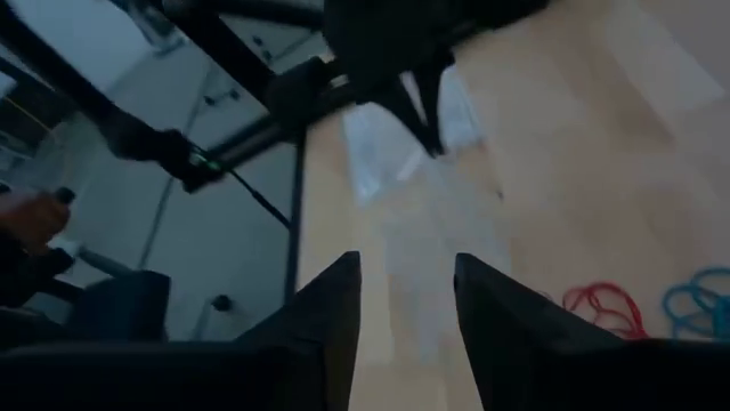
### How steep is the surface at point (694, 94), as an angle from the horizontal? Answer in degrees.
0

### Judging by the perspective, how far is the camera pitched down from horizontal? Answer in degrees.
43

